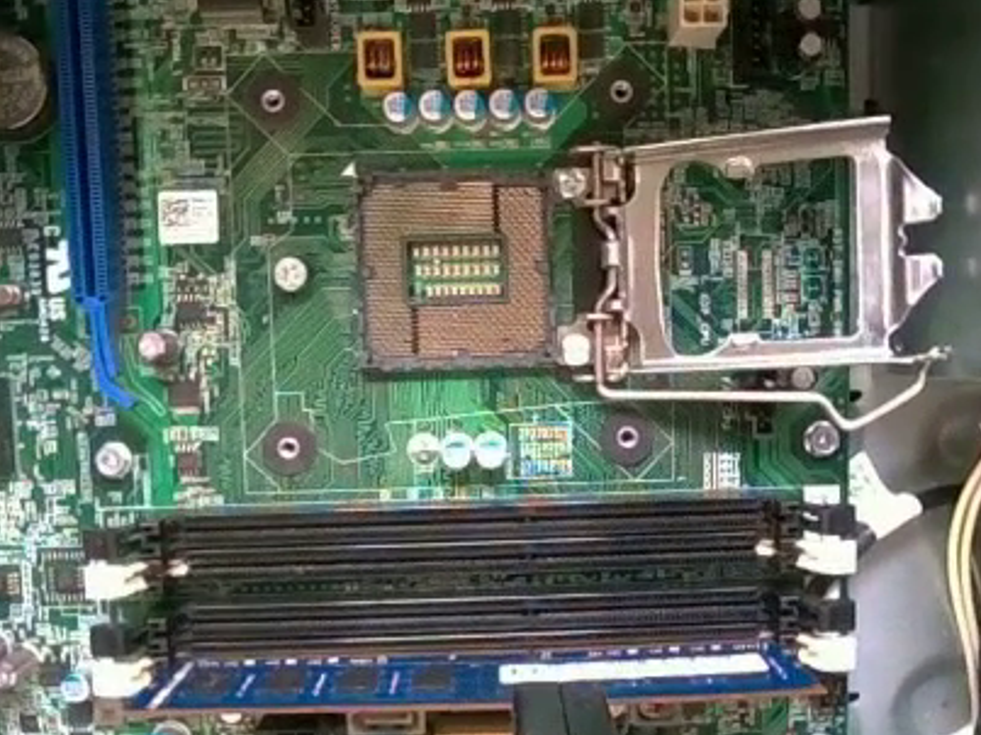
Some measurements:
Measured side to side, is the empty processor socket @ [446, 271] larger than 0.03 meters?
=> Yes
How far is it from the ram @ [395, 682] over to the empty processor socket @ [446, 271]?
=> 0.088 meters
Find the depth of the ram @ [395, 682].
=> 0.198 meters
